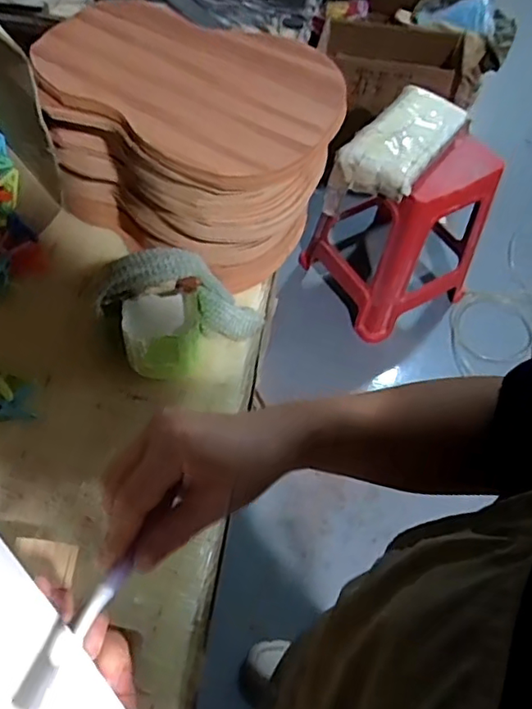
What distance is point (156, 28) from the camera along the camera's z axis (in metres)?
0.689

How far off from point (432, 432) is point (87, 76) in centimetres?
50.1

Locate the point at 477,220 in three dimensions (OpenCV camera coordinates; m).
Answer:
(0.557, -0.350, 1.592)

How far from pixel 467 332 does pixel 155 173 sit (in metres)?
1.368

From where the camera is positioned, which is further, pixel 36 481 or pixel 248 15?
pixel 248 15

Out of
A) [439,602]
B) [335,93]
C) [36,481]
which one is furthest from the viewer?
[335,93]

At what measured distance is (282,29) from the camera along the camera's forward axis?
1183 millimetres

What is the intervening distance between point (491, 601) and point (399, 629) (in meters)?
0.048

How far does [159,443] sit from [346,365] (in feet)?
5.041

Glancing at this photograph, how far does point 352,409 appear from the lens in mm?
400

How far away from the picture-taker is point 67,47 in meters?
0.636

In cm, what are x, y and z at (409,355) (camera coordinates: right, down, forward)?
(42.8, 0.5, 177.7)

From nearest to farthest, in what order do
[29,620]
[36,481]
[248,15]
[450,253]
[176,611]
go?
1. [29,620]
2. [176,611]
3. [36,481]
4. [248,15]
5. [450,253]

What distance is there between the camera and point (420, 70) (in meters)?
1.858

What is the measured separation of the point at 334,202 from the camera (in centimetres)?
138.8

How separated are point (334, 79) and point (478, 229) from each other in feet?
3.486

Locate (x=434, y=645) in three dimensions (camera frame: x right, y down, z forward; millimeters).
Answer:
(73, 127, 252)

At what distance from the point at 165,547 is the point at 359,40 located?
7.172 feet

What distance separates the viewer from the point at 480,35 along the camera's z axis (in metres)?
1.896

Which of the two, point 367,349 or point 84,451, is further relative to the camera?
point 367,349

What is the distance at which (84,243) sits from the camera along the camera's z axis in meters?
0.755

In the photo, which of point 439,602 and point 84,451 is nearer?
point 439,602

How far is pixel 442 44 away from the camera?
6.912 feet
